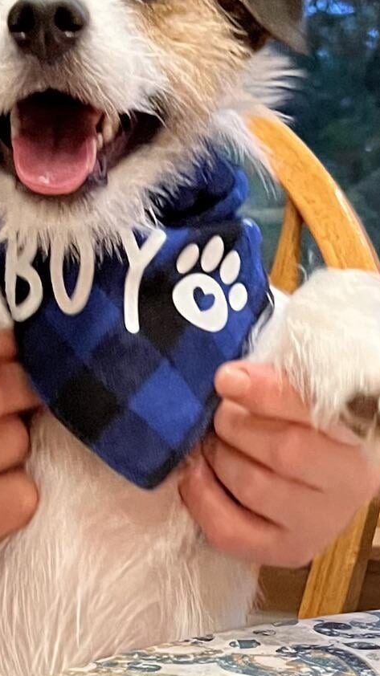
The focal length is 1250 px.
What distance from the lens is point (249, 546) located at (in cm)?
83

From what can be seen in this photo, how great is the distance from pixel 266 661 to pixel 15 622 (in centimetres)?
17

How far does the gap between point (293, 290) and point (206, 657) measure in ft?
1.54

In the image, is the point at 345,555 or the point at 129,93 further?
the point at 345,555

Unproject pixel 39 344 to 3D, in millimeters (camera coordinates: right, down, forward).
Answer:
(-95, 4, 802)

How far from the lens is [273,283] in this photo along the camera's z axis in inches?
45.5

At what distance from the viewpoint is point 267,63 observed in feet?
2.97

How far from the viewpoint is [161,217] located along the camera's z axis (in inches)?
32.9

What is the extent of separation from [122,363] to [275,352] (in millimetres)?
101

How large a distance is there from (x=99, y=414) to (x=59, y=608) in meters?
0.14

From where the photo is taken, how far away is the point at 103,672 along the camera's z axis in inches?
29.4

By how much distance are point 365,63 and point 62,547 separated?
108 centimetres

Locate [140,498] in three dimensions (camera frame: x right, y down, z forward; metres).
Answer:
(-0.03, 0.11, 0.83)

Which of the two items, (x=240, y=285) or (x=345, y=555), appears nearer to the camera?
(x=240, y=285)

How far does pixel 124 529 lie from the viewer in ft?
2.71

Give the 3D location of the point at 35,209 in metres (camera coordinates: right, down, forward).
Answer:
(-0.10, -0.08, 0.78)

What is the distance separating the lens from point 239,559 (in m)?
0.87

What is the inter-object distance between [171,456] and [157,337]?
0.25ft

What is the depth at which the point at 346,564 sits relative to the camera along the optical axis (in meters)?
1.05

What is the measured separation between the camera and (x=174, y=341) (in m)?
0.80
